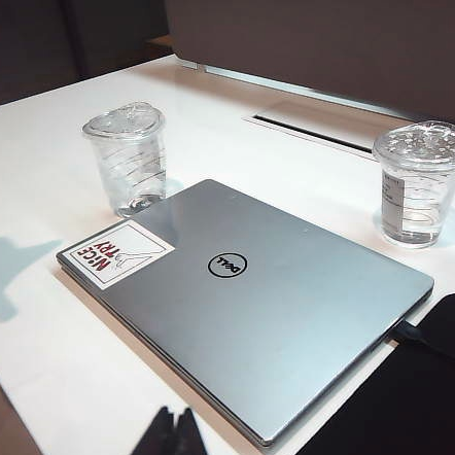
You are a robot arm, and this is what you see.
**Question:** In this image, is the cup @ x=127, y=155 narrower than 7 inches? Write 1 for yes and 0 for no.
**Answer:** 1

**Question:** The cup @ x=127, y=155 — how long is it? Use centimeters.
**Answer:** 12.3 centimeters.

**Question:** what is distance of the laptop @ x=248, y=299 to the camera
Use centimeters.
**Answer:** 43.2 centimeters.

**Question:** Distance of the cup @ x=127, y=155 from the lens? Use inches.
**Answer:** 21.6 inches.

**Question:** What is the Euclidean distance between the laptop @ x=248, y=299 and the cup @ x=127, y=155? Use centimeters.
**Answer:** 23.6 centimeters.

